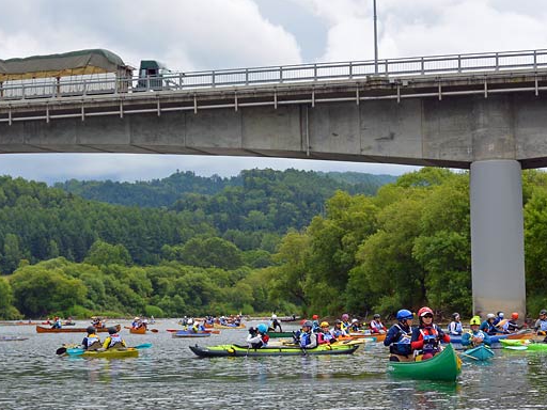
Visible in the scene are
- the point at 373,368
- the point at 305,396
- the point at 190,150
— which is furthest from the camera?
the point at 190,150

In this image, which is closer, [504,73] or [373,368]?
[373,368]

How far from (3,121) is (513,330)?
29298mm

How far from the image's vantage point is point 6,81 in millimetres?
62787

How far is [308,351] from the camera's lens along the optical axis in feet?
147

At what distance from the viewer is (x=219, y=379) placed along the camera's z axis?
3482 centimetres

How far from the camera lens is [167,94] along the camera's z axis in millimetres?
54278

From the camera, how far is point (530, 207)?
76.5 metres

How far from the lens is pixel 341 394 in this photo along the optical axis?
2900 cm

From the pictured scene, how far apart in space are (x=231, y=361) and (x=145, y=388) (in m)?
11.9

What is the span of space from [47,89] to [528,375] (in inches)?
1473

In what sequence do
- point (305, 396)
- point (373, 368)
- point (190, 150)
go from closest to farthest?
point (305, 396)
point (373, 368)
point (190, 150)

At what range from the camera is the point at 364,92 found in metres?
52.4

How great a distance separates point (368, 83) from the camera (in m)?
51.7

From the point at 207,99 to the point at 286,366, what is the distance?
18.4 m

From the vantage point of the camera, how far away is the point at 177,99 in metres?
54.3

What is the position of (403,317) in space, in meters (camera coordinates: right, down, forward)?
(3.96, 3.44, 31.65)

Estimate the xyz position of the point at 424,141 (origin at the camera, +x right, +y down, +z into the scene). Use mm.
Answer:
(7577, -3187, 52090)

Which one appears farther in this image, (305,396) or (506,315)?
(506,315)

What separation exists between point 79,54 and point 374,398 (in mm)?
39705

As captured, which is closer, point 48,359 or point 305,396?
point 305,396

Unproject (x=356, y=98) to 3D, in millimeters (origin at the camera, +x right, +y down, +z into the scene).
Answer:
(4159, -5344, 52129)

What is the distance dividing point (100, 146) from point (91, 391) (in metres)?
27.1
